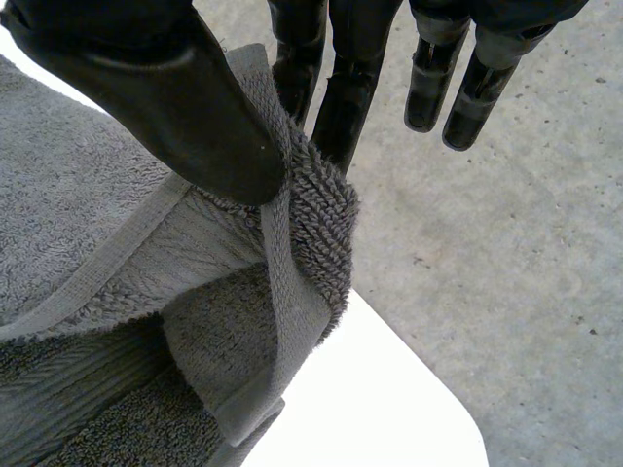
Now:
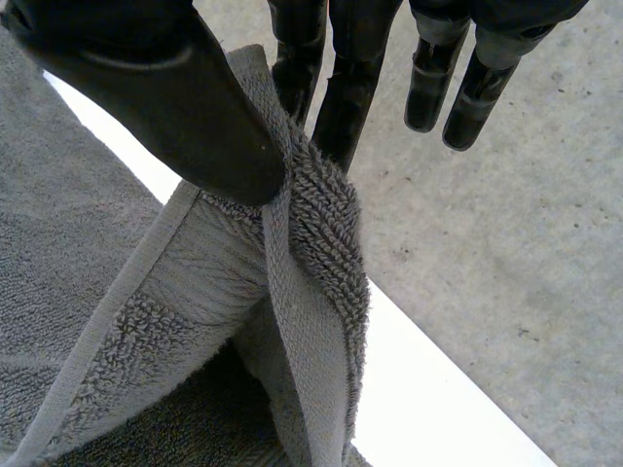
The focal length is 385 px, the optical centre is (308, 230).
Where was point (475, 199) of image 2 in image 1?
[383, 133]
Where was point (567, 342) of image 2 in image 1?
[453, 269]
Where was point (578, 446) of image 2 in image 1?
[454, 358]
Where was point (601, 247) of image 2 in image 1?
[488, 181]
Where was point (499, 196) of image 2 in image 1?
[405, 130]
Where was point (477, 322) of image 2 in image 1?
[378, 252]
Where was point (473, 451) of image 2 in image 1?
[362, 362]
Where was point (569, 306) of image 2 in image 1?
[458, 236]
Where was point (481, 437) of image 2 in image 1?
[371, 351]
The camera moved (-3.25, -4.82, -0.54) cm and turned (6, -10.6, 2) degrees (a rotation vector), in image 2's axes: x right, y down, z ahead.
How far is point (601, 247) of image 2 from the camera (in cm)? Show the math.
In image 1: (488, 181)
Lens distortion: small
Without the rotation = (488, 181) rotated by (-6, 10.6, -2) degrees = (581, 210)
Shift in y = 210 - 247 = -37 px
Pixels from centre = 210 - 230 = -20 px
Depth = (focal length * move down - pixels from centre * move ahead) / shift = (385 * (-4.82) - (-20) * (-0.54)) / (-37) = (-1855.7 - 10.8) / (-37) = -1866.5 / (-37) = 50.4 cm
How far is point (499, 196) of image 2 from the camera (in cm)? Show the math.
In image 1: (405, 130)
Lens distortion: small
Without the rotation = (405, 130) rotated by (-6, 10.6, -2) degrees = (479, 162)
Shift in y = 162 - 196 = -34 px
Pixels from centre = 162 - 230 = -68 px
Depth = (focal length * move down - pixels from centre * move ahead) / shift = (385 * (-4.82) - (-68) * (-0.54)) / (-34) = (-1855.7 - 36.72) / (-34) = -1892.42 / (-34) = 55.7 cm
